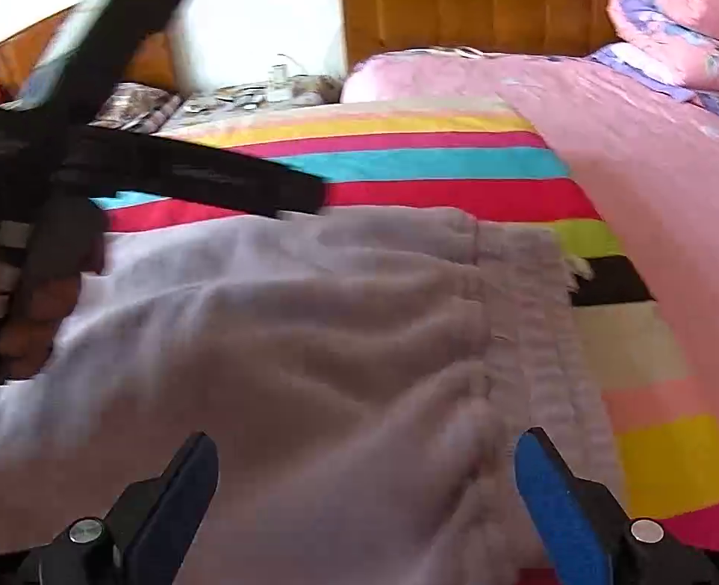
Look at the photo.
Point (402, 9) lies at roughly 120.8 cm from the camera.
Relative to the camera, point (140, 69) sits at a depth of 139.5 cm.
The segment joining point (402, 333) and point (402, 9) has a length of 134.4 cm.
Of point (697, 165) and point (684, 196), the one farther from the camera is point (697, 165).
